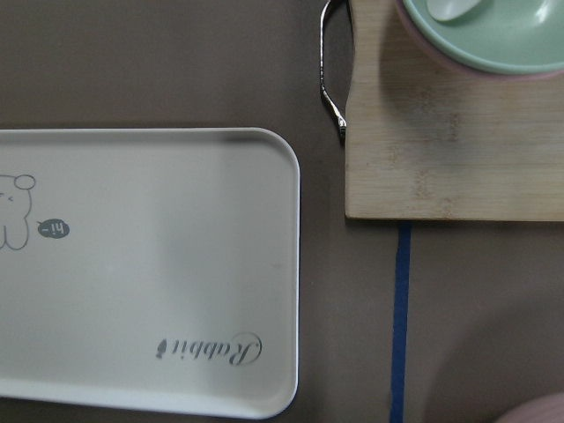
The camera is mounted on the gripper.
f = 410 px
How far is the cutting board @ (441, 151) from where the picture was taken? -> 276 mm.
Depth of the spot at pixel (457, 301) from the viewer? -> 296 mm.
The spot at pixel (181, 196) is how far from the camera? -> 319 mm.
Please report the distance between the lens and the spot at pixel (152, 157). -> 319 mm.
